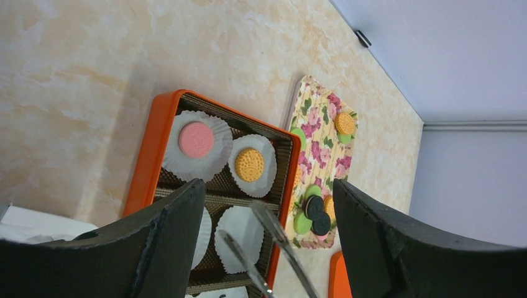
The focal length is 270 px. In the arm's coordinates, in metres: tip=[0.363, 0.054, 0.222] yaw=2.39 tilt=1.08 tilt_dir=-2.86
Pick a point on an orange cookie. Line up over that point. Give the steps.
Orange cookie: pixel (249, 164)
Spot straight below the gripper: (162, 168)
Offset right in the picture ≈ 0.143 m
Offset up in the picture ≈ -0.005 m
Picture right, in the arm's axes = (cos(yaw), sin(yaw)) = (cos(2.39), sin(2.39)) = (-0.731, 0.683)
Picture up, in the arm's axes = (-sin(yaw), cos(yaw)) = (-0.683, -0.731)
Move = offset right × picture right + offset up × picture up = 0.143 × (-0.731, 0.683) + (-0.005) × (-0.683, -0.731) = (-0.101, 0.101) m
Target = tip + move = (0.363, 0.054) + (-0.101, 0.101) = (0.262, 0.155) m
Length of the move = √((-0.101)² + 0.101²) = 0.143 m
Already lined up (within 0.02 m)? 0.143 ≥ 0.02, so no
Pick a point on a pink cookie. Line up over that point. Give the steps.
Pink cookie: pixel (196, 136)
Spot straight below the gripper: (162, 168)
Offset right in the picture ≈ 0.060 m
Offset up in the picture ≈ 0.033 m
Picture right, in the arm's axes = (cos(yaw), sin(yaw)) = (cos(2.39), sin(2.39)) = (-0.731, 0.683)
Picture up, in the arm's axes = (-sin(yaw), cos(yaw)) = (-0.683, -0.731)
Move = offset right × picture right + offset up × picture up = 0.060 × (-0.731, 0.683) + 0.033 × (-0.683, -0.731) = (-0.066, 0.017) m
Target = tip + move = (0.363, 0.054) + (-0.066, 0.017) = (0.297, 0.071) m
Length of the move = √((-0.066)² + 0.017²) = 0.068 m
Already lined up (within 0.02 m)? 0.068 ≥ 0.02, so no
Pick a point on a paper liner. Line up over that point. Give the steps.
Paper liner: pixel (256, 189)
Spot straight below the gripper: (162, 168)
Offset right in the picture ≈ 0.161 m
Offset up in the picture ≈ -0.043 m
Picture right, in the arm's axes = (cos(yaw), sin(yaw)) = (cos(2.39), sin(2.39)) = (-0.731, 0.683)
Picture up, in the arm's axes = (-sin(yaw), cos(yaw)) = (-0.683, -0.731)
Move = offset right × picture right + offset up × picture up = 0.161 × (-0.731, 0.683) + (-0.043) × (-0.683, -0.731) = (-0.088, 0.141) m
Target = tip + move = (0.363, 0.054) + (-0.088, 0.141) = (0.275, 0.195) m
Length of the move = √((-0.088)² + 0.141²) = 0.166 m
Already lined up (within 0.02 m)? 0.166 ≥ 0.02, so no
